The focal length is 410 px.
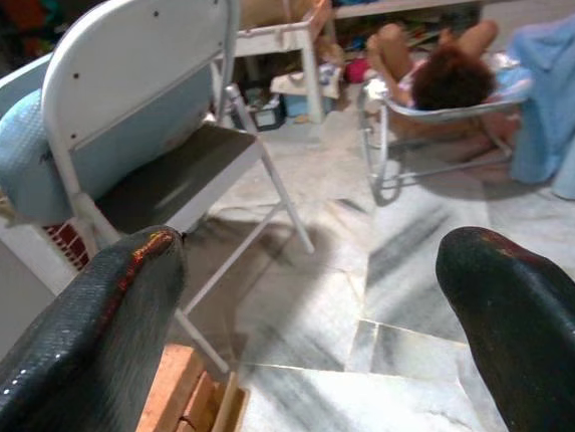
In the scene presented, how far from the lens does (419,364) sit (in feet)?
2.821

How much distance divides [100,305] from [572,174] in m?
1.285

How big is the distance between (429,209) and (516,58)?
0.481m

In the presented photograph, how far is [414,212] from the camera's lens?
120.3 cm

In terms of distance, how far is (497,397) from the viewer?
8.0 cm

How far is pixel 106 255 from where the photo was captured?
0.074 meters

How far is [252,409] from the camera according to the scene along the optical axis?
863 mm

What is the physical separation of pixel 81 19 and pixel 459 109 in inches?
31.42

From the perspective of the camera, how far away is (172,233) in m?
0.091

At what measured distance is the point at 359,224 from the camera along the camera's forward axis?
1214 millimetres

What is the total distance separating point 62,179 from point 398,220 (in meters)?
0.879

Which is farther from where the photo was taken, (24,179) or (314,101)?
(314,101)

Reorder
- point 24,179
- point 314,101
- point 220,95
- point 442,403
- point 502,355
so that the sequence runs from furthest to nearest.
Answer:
point 314,101 → point 220,95 → point 442,403 → point 24,179 → point 502,355

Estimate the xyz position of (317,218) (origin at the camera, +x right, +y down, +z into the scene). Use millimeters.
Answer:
(92, 10, 1273)

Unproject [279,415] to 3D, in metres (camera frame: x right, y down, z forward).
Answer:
(-0.018, 0.419, 0.842)

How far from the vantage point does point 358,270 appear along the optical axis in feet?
3.544

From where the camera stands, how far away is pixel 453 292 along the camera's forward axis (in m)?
0.094

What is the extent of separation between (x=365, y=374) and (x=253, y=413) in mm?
254

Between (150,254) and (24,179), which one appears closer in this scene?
(150,254)

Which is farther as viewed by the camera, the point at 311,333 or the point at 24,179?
the point at 311,333

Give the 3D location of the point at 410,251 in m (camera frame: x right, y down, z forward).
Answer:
(0.330, 0.097, 1.091)

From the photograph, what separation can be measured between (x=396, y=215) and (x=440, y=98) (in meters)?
0.362

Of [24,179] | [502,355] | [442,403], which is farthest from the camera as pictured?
[442,403]
